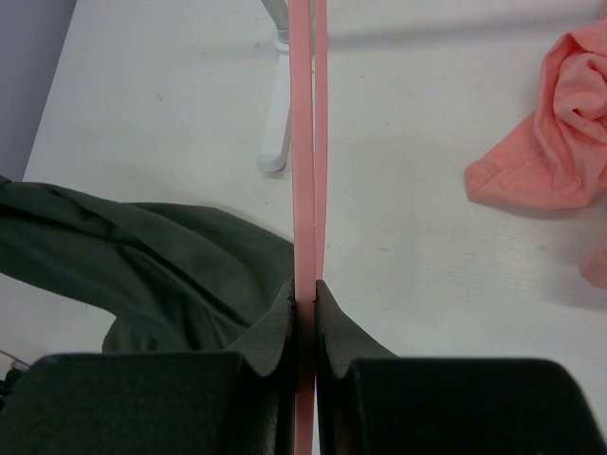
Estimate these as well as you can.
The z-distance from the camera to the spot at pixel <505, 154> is 14.7in.
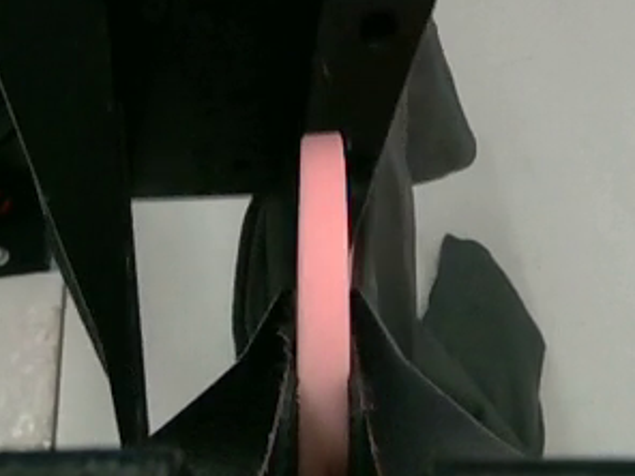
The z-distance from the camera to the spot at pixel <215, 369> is 23.5in.
